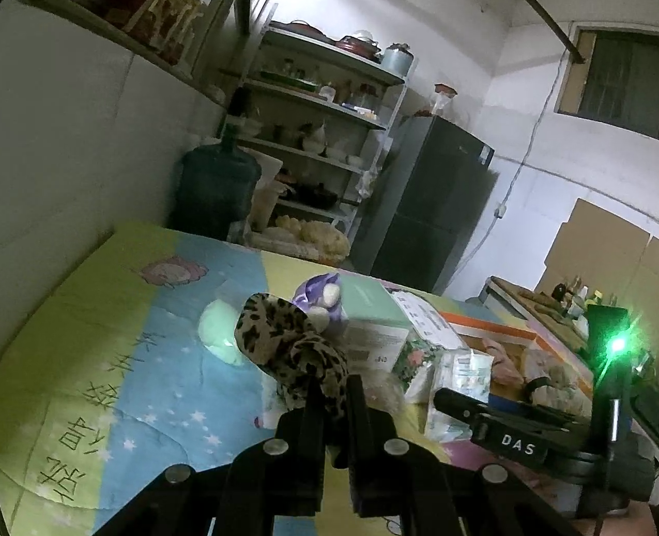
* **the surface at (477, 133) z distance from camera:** 2387 mm
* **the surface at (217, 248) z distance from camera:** 451 mm
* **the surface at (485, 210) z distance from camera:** 2198 mm
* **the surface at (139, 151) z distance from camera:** 457 mm
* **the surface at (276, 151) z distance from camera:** 2052 mm
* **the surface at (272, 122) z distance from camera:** 1979 mm
